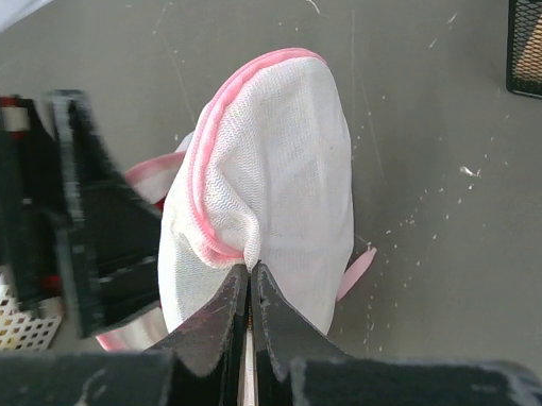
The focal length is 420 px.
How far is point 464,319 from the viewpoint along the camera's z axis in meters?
0.260

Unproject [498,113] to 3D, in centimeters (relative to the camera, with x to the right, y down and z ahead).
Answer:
(15.3, -6.0, 28.4)

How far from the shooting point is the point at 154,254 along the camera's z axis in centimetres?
19.9

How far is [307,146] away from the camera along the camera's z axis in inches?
6.30

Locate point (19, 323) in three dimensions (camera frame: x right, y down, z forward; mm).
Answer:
(-230, 110, 369)

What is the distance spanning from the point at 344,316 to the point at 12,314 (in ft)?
0.955

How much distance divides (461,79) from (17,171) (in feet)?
0.938

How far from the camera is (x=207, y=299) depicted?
5.57 inches

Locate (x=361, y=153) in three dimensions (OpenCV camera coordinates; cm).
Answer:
(7.0, -3.8, 32.4)

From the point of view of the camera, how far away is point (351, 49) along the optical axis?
0.354 metres

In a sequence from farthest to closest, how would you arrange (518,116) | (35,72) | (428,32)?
(35,72)
(428,32)
(518,116)

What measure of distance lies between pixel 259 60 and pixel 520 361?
0.227 m

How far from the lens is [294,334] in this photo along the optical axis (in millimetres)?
85

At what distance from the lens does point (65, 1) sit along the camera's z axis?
61.9cm

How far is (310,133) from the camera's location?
16.0 centimetres

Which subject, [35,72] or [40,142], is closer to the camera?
[40,142]

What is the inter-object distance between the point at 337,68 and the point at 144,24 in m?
0.279

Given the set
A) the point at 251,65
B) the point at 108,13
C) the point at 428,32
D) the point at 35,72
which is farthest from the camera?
the point at 35,72

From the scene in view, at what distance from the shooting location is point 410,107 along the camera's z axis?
0.315 metres

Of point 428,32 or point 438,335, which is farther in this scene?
point 428,32

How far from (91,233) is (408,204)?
212mm

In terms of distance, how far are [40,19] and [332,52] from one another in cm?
52.0

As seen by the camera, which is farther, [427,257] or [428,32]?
[428,32]
